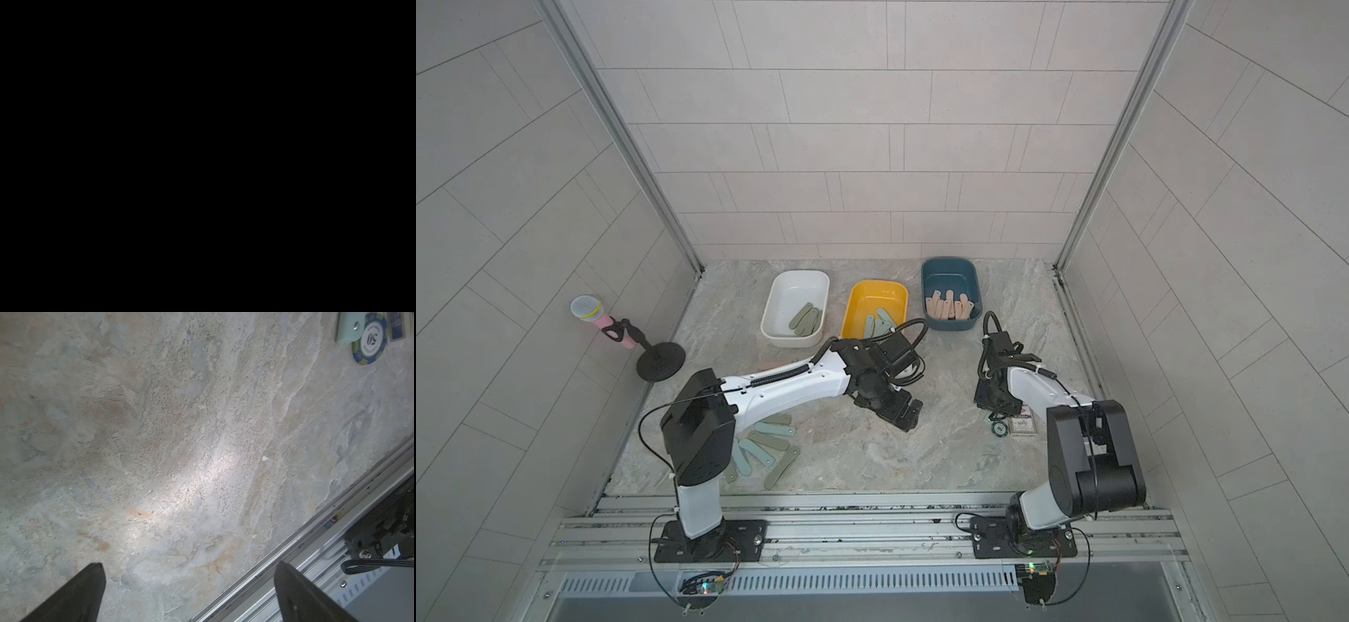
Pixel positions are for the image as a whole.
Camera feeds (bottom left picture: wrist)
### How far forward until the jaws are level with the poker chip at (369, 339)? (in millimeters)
approximately 142mm

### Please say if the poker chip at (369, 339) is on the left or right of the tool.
right

